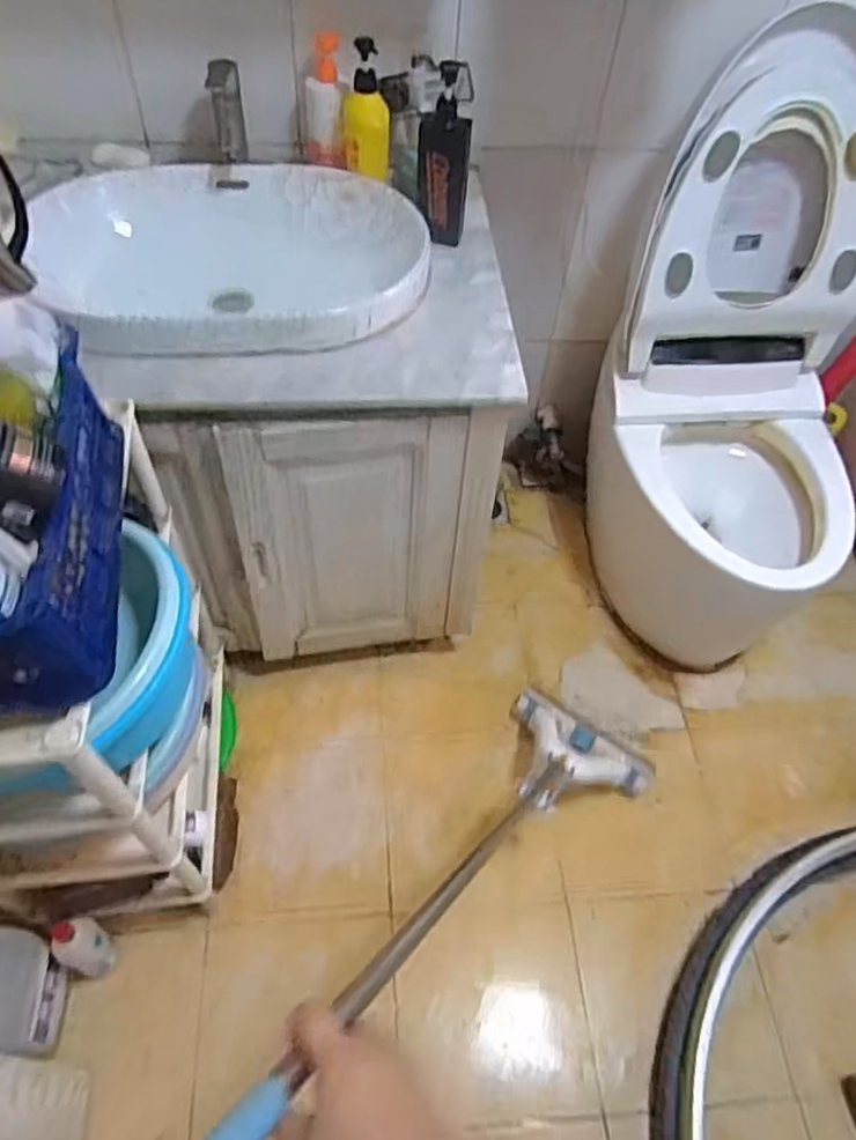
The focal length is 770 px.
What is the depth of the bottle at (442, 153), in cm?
110.0
